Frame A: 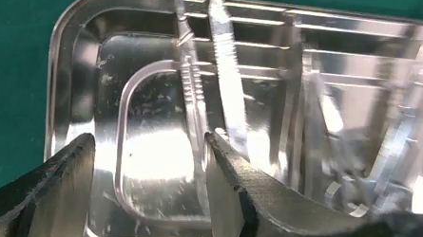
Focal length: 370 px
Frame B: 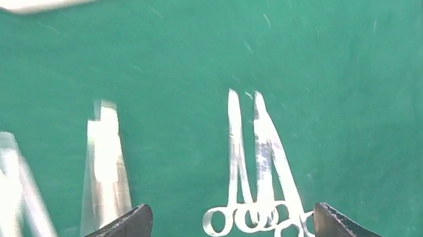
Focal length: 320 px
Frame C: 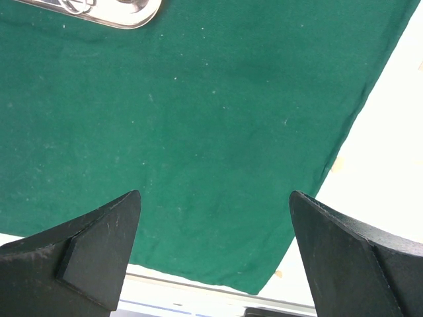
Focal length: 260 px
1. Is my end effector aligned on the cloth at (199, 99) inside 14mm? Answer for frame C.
No
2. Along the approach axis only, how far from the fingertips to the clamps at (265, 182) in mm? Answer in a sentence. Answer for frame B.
Projected onto the approach axis, the distance from the fingertips to the clamps at (265, 182) comes to 115mm.
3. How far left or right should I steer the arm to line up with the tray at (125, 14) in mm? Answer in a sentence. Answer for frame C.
The left/right displacement of the tray at (125, 14) relative to the tool tip is 72mm to the left.
